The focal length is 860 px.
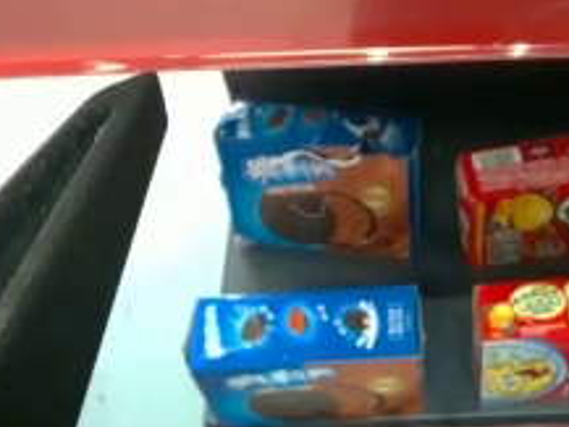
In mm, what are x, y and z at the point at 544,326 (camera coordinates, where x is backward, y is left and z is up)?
(-489, -152, -66)

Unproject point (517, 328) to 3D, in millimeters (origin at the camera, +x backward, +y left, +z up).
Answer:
(-490, -137, -67)

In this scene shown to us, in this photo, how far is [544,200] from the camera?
0.558 m

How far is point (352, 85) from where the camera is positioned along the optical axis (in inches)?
24.62

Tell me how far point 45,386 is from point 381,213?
0.514 metres

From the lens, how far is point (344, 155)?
0.582 metres

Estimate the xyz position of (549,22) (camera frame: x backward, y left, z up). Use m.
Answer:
(-0.237, -0.076, 0.055)

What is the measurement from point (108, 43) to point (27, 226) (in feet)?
0.538

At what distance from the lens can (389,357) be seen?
0.503 meters

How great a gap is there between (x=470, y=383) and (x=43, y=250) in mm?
497

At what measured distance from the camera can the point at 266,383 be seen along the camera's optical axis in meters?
0.532

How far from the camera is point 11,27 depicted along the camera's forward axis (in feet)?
0.856

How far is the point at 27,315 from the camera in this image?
0.095 m

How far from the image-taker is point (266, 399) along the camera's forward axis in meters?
0.549

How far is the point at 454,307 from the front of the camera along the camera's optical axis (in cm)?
59.2

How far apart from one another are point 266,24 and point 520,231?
14.82 inches
